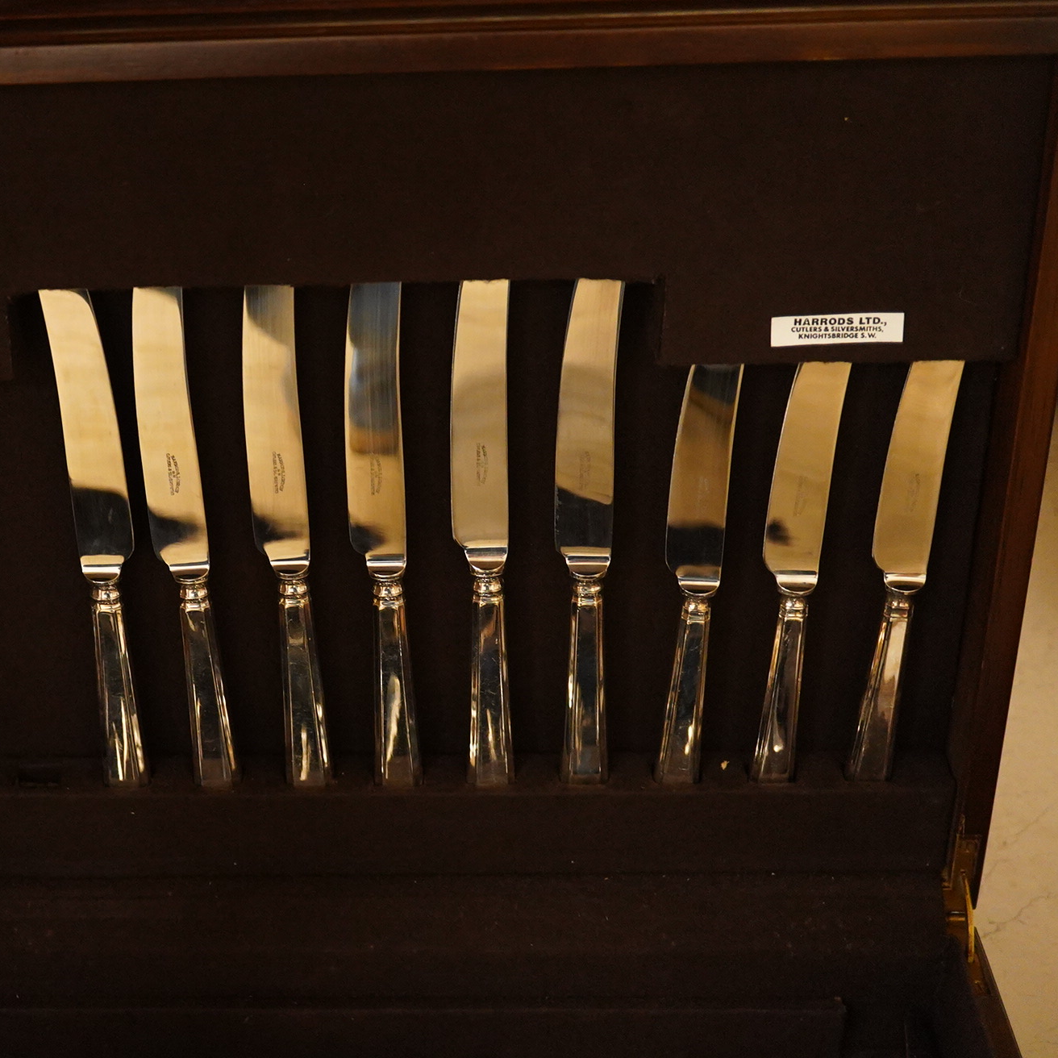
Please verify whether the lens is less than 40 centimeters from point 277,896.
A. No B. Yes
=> A
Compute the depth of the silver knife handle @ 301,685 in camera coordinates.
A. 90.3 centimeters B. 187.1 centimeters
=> A
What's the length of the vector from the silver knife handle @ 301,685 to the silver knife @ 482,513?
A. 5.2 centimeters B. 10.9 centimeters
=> B
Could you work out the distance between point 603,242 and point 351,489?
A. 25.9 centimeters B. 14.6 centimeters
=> B
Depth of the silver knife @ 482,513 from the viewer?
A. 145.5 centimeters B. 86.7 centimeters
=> B
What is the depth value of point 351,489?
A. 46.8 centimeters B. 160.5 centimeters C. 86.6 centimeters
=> C
